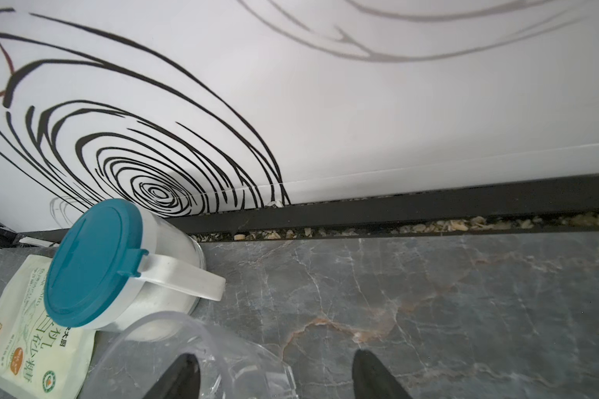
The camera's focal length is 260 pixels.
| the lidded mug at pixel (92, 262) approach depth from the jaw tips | 0.08 metres |
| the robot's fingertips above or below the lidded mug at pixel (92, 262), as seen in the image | below |
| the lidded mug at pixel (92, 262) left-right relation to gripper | left |
